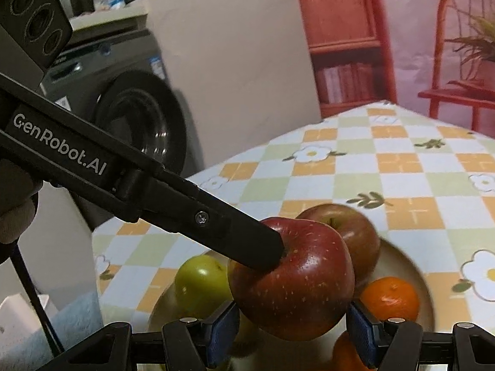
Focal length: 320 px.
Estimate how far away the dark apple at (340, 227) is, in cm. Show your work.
Physical span ≈ 5.8 cm
Edge pixels: (320, 204), (374, 267)
Span in pixels = √((374 − 320)² + (267 − 204)²) = 83 px
Distance from the camera = focal length × physical span ÷ span in pixels = 320 × 5.8 ÷ 83 = 22.4 cm
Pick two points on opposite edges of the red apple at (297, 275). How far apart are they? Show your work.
Physical span ≈ 5.2 cm
Edge pixels: (258, 326), (333, 229)
Span in pixels = √((333 − 258)² + (326 − 229)²) = 123 px
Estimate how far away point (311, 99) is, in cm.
109.3
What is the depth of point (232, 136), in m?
1.265
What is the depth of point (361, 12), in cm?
63.0
